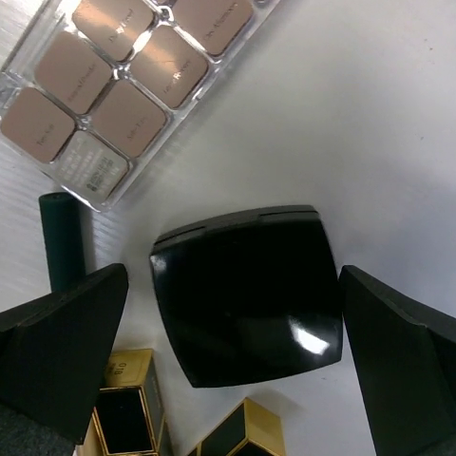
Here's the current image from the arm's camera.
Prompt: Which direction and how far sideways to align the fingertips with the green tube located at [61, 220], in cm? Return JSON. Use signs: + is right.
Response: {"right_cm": -6.0}

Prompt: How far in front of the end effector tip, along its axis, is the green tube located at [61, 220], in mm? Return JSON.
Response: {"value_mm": 5}

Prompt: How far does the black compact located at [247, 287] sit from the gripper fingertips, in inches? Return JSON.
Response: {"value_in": 0.7}

